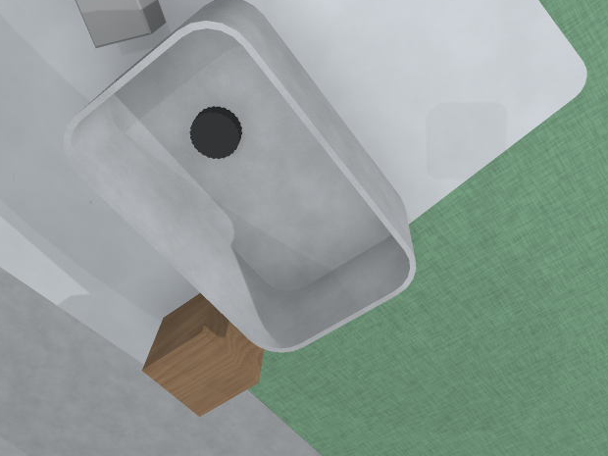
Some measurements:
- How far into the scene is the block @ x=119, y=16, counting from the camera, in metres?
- ~0.343 m
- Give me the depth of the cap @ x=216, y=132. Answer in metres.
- ~0.397 m
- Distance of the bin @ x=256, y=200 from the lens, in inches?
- ~17.2 in
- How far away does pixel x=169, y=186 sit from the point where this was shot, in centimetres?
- ~42.8 cm
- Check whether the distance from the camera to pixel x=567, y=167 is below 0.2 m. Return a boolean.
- False
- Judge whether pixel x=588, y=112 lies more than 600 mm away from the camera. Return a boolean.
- False
